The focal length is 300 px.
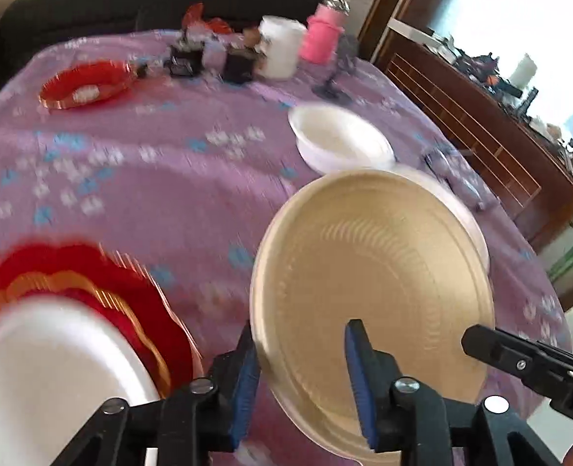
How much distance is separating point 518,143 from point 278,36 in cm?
88.8

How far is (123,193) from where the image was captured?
0.259 meters

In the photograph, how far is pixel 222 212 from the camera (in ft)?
0.904

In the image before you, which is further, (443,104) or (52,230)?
(443,104)

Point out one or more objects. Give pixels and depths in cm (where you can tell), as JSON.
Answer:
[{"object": "pink container", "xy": [321, 37], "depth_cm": 56.7}, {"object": "single red plate", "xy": [84, 86], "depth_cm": 36.1}, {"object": "beige paper plate", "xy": [375, 291], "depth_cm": 15.9}, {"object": "white plate", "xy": [47, 389]}, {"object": "wooden cabinet", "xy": [478, 115], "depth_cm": 90.8}, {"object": "white jar", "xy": [280, 47], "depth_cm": 45.5}]

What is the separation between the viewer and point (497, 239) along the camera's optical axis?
0.382m

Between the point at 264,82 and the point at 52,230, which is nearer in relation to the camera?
the point at 52,230

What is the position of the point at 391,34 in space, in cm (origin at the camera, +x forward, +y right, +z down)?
(128.2, 53.3, -106.8)

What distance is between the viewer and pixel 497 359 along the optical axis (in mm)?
118

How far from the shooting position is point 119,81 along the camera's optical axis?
36.9cm

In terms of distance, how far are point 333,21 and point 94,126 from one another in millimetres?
527

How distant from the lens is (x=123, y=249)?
223mm

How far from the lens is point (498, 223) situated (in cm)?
40.6

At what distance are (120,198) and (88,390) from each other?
0.579 ft

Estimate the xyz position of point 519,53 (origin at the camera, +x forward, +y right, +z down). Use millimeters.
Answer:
(826, 981, -806)

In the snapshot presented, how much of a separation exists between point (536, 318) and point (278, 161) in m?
0.402

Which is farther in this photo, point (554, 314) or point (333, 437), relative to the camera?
point (554, 314)

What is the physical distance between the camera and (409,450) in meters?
0.049
